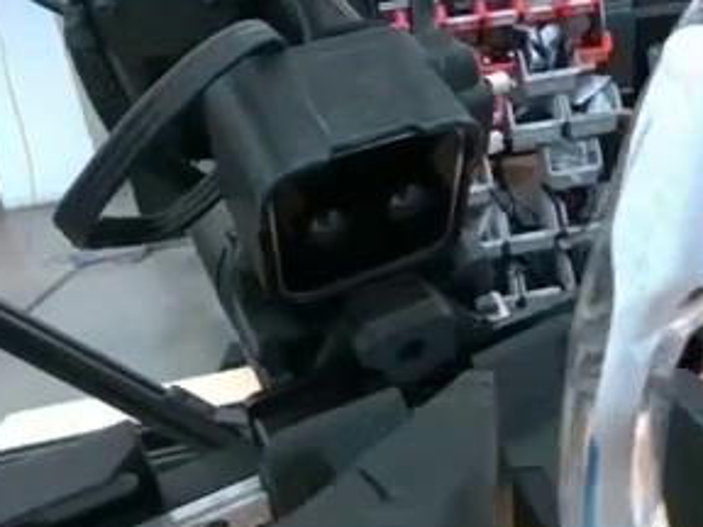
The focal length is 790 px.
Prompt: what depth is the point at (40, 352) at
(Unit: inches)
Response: Roughly 20.8 inches.

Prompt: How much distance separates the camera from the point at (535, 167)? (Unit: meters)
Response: Roughly 2.120 meters.

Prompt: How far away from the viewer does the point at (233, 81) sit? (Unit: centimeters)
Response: The camera is 18.1 centimeters from the point at (233, 81).

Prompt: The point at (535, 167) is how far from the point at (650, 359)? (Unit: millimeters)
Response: Approximately 2101 millimeters.

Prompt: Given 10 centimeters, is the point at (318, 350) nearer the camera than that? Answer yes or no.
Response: No.

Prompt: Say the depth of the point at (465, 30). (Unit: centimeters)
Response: That's 201.9 centimeters.

